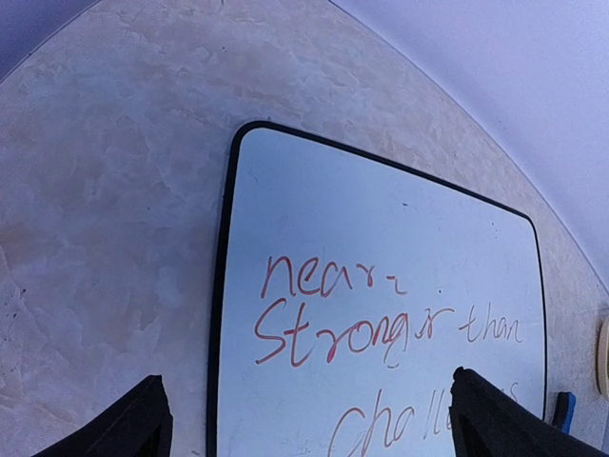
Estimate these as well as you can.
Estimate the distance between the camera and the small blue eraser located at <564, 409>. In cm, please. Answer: Roughly 33.1 cm.
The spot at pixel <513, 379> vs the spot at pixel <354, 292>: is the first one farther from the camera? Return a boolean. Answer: true
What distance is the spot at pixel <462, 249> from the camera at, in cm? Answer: It's about 31.4 cm away.
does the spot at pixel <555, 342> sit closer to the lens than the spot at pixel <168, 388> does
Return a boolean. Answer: false
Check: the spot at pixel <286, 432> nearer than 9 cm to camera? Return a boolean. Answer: false
